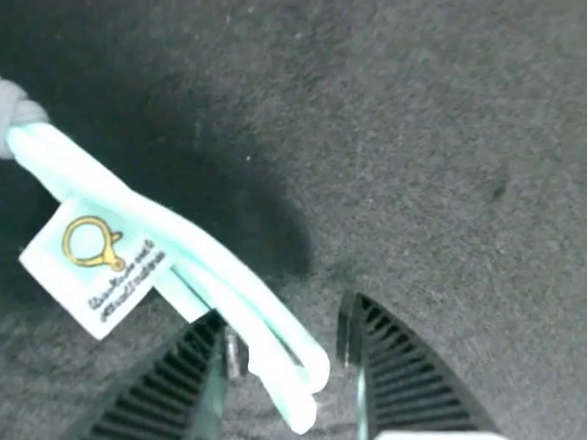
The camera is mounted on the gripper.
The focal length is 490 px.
In camera coordinates, point (60, 236) has a depth of 13cm.
As far as I can tell, point (288, 407) is 13cm from the camera.
The distance between the lens and point (358, 279) is 16cm.
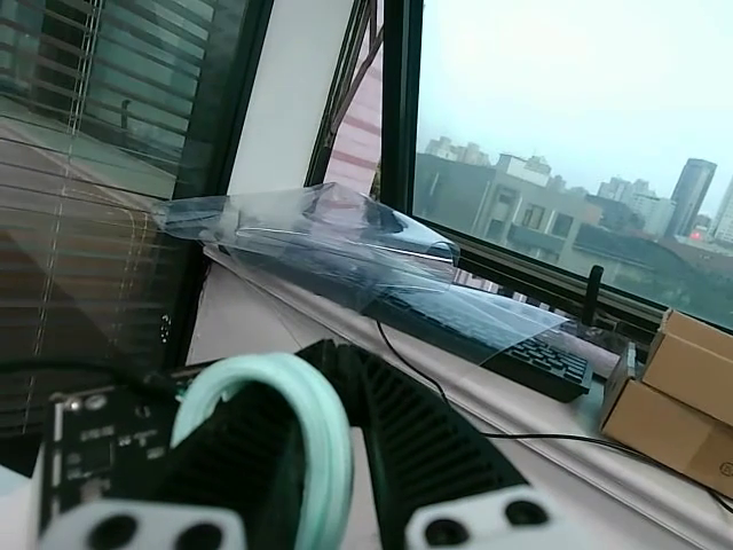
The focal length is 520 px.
In camera coordinates, point (677, 157) has a depth of 64cm.
As far as I can tell, the keyboard seen at (538, 361) is 50cm from the camera.
The distance between the lens and point (520, 111) is 73cm.
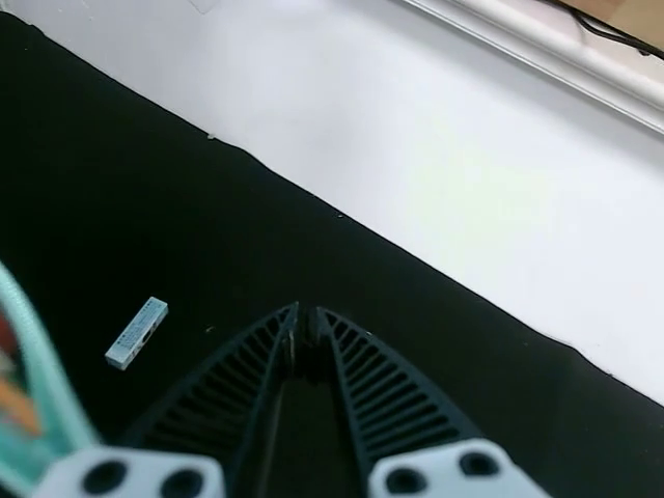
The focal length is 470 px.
In camera coordinates, point (528, 126) has a depth of 38cm.
As far as I can tell, point (221, 444) is 8cm from the camera.
The distance between the lens and point (614, 187) is 38cm.
